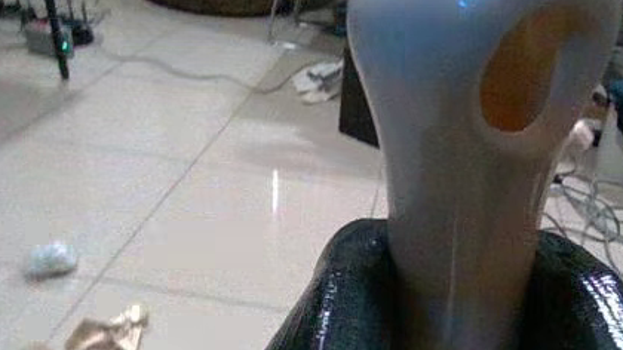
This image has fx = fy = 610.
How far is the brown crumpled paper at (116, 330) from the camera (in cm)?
107.2
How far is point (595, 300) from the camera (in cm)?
7.5
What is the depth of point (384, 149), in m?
0.07
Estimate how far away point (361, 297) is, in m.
0.07
